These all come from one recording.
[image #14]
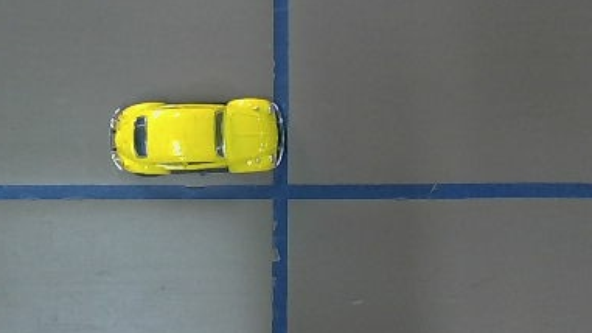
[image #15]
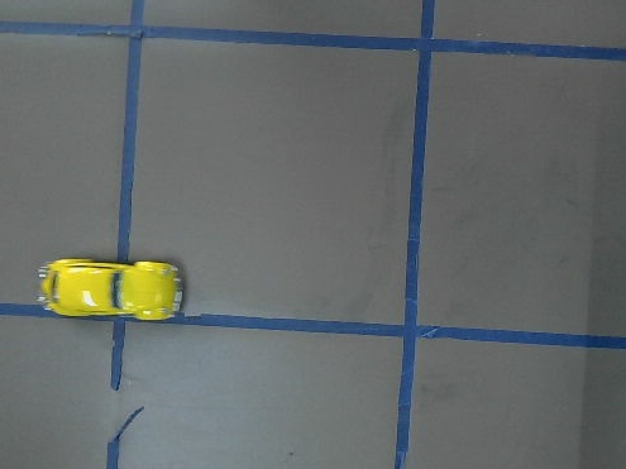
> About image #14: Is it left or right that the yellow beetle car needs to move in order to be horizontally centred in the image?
right
